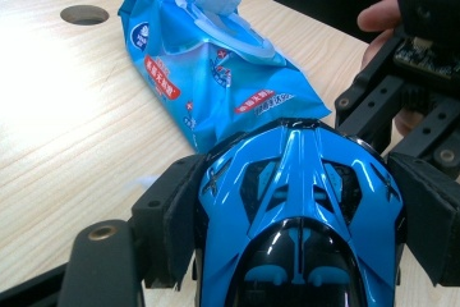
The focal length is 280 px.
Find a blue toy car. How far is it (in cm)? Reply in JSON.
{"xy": [299, 218], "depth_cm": 7.3}
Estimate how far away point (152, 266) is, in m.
0.066
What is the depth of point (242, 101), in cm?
21.1
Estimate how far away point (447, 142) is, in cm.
11.7
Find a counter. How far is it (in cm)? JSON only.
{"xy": [56, 128], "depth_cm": 22.0}
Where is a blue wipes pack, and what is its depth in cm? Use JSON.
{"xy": [216, 70], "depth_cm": 20.9}
